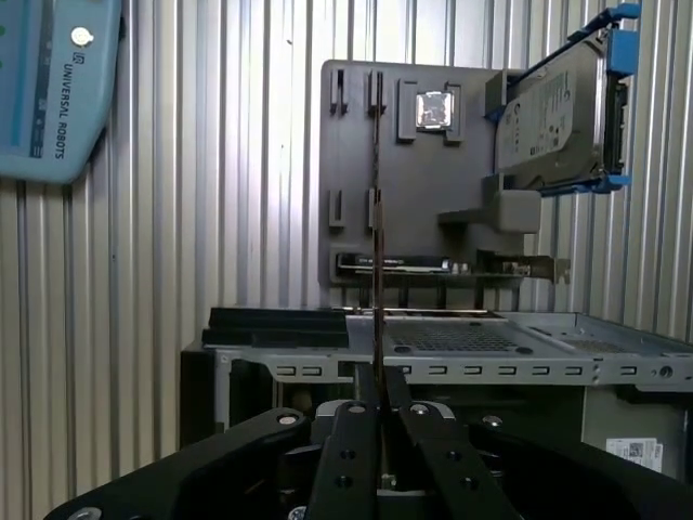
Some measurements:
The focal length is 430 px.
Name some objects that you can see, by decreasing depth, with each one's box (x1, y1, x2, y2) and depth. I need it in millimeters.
gray plastic holder board: [318, 61, 524, 287]; 414 mm
silver CPU chip: [416, 91, 453, 130]; 403 mm
gray plastic holder board: [217, 311, 693, 392]; 291 mm

